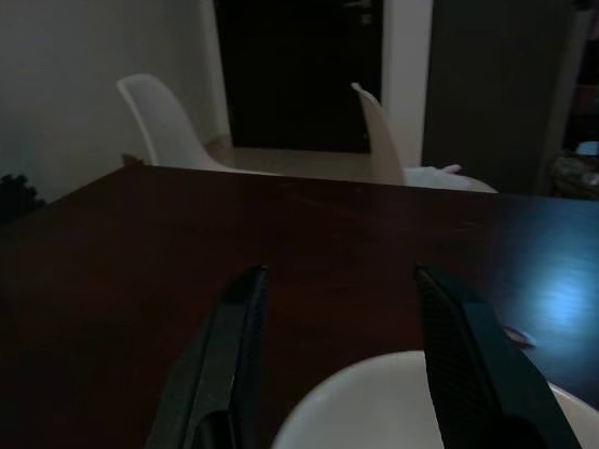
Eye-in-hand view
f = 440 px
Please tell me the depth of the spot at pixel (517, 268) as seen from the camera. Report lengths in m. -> ~0.365 meters
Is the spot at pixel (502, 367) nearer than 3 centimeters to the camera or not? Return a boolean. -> false
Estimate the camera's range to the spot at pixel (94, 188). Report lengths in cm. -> ~61.7 centimeters
